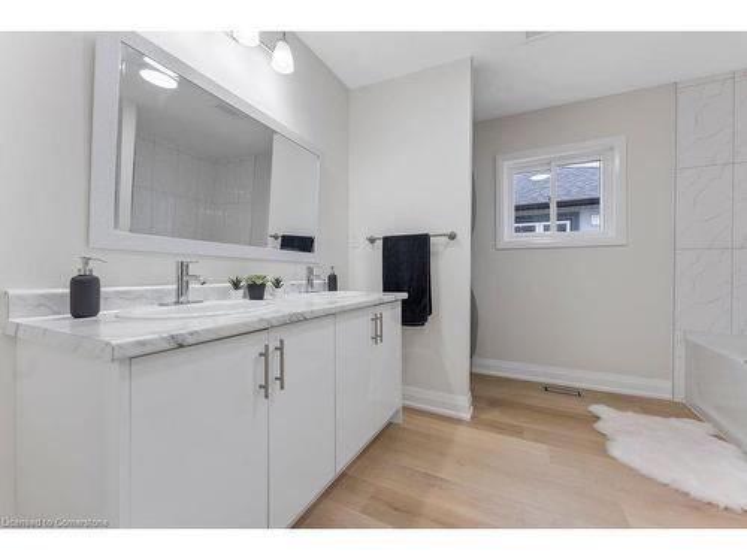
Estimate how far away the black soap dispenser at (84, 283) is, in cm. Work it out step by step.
Endpoints: (87, 255), (83, 318)
True size ≈ 17.1 cm
Apparent size = sqrt((87 - 83)^2 + (318 - 255)^2) = 63 px
Focal length ≈ 310 px
Distance from the camera = focal length * true size / apparent size = 310 * 17.1 / 63 = 84.1 cm
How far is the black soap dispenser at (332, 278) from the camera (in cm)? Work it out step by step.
Endpoints: (331, 266), (332, 291)
True size ≈ 16.5 cm
Apparent size = sqrt((332 - 331)^2 + (291 - 266)^2) = 25 px
Distance from the camera = focal length * true size / apparent size = 310 * 16.5 / 25 = 204.6 cm
